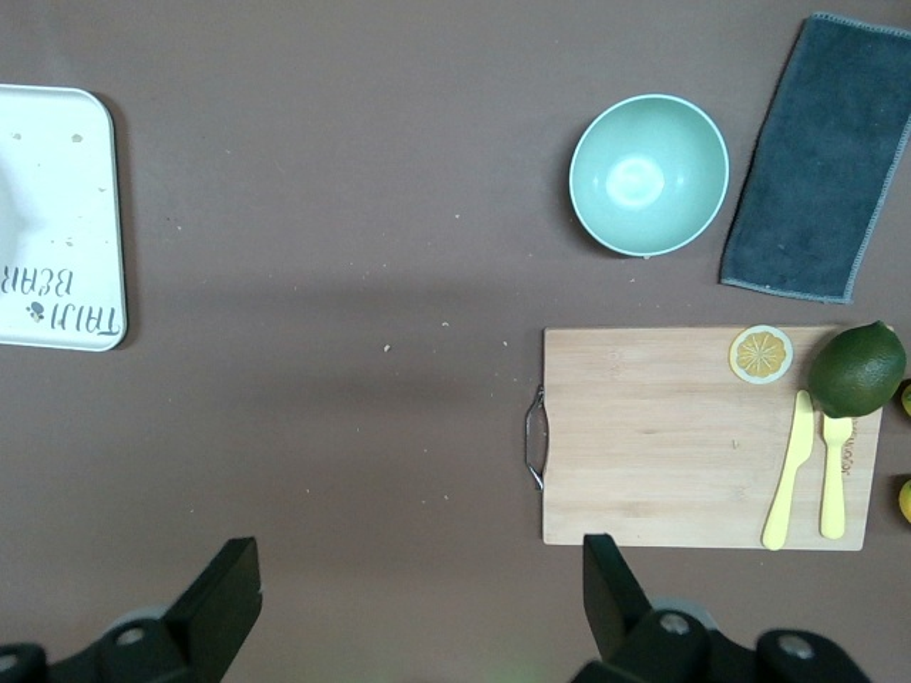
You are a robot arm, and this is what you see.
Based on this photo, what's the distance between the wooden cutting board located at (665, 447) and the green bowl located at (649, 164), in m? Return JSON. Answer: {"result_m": 0.278}
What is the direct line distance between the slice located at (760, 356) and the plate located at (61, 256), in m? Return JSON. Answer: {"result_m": 0.725}
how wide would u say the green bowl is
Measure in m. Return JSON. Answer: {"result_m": 0.132}
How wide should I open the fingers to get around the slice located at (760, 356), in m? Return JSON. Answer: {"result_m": 0.059}
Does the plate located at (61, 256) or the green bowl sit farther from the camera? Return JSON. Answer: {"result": "plate"}
